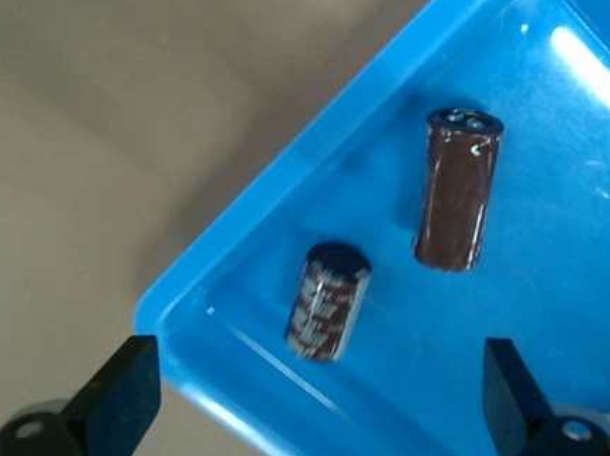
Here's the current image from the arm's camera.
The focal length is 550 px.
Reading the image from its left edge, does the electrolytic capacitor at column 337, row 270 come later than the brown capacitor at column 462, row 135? No
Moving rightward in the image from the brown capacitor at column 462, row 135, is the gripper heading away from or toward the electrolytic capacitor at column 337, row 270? Away from
